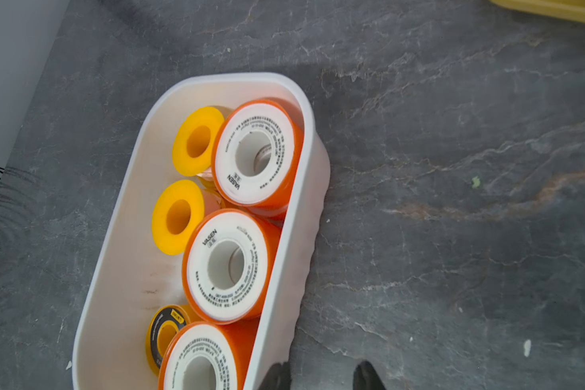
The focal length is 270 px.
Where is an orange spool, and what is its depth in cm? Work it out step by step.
Pixel: (260, 138)
Opposite edges: (243, 206), (269, 100)
Span in pixels = √((269 - 243)² + (206 - 100)²) = 109 px
True span ≈ 7.2 cm
Depth = focal length × true span / span in pixels = 270 × 7.2 / 109 = 17.8 cm
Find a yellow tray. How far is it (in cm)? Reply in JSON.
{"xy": [568, 2], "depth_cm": 16.8}
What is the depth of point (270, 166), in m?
0.18
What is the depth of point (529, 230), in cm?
16.2
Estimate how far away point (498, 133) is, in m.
0.18
